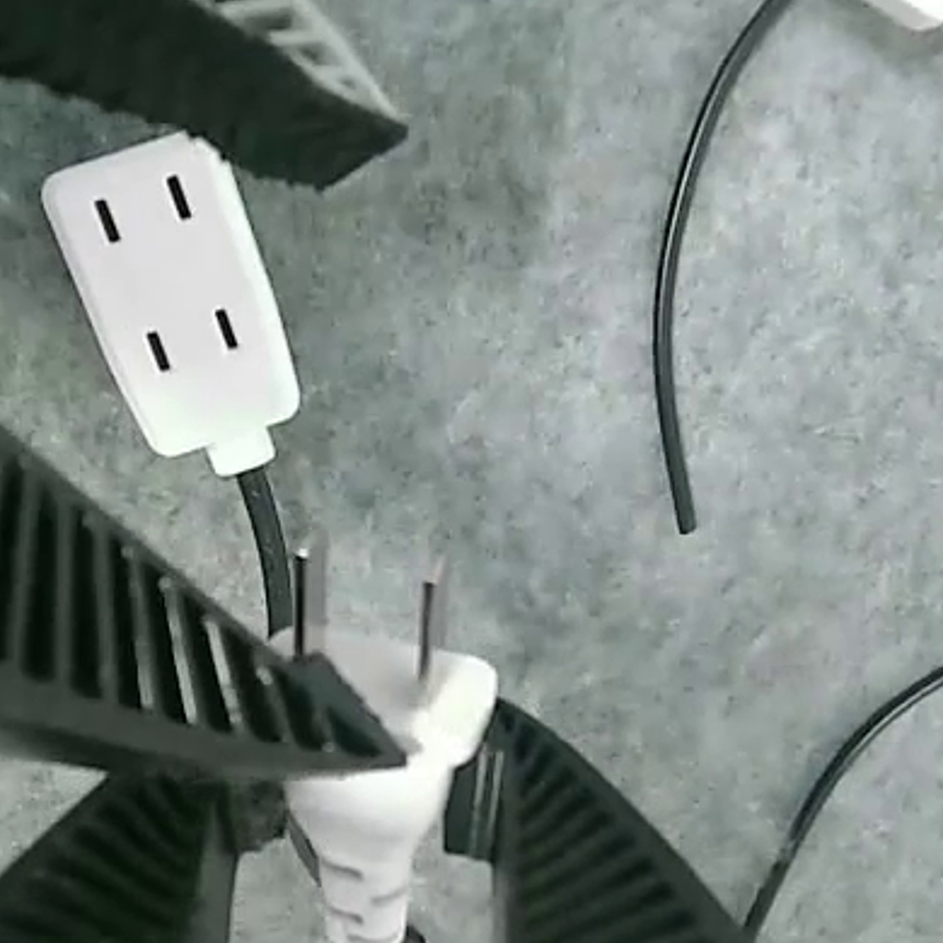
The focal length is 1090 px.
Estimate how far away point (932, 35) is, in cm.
20.6
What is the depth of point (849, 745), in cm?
25.6
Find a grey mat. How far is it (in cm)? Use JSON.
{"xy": [895, 281], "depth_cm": 22.2}
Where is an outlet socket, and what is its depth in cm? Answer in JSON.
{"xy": [168, 286], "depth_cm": 17.9}
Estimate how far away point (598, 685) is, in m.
0.240
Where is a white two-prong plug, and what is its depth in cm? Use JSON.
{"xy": [405, 695], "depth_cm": 11.5}
